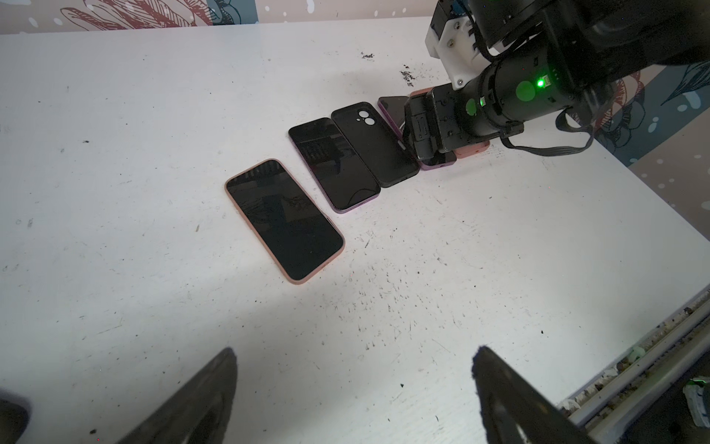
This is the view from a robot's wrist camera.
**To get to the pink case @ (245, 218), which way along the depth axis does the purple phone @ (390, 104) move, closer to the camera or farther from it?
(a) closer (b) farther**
(a)

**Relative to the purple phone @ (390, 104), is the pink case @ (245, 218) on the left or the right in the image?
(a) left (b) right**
(a)

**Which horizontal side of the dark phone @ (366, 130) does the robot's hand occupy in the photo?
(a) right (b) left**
(b)

